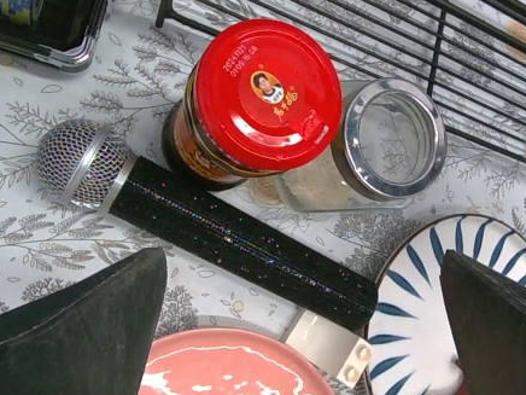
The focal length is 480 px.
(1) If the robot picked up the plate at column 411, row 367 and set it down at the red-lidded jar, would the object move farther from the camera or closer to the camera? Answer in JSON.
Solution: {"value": "closer"}
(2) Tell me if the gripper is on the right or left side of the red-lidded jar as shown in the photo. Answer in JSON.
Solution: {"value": "right"}
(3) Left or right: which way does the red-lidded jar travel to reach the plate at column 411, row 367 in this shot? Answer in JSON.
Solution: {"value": "right"}
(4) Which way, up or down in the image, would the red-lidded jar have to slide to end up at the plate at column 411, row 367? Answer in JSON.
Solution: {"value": "down"}
